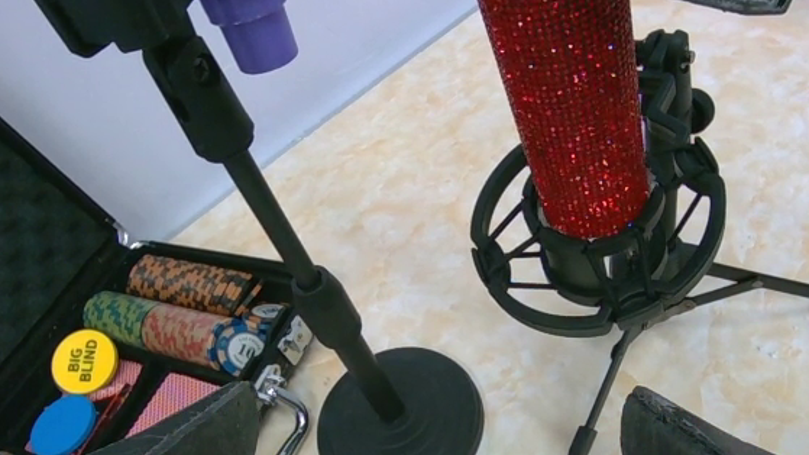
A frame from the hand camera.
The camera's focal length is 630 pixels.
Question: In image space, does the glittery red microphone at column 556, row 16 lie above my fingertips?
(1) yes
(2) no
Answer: (1)

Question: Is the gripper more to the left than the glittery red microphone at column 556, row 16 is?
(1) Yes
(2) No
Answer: (1)

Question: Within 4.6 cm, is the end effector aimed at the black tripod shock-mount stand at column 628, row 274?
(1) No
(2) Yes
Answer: (1)

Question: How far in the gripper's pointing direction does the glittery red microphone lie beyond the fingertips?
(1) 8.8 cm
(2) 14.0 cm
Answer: (1)

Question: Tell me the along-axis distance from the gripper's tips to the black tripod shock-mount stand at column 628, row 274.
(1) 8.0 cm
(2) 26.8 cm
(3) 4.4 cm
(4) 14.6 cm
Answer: (1)

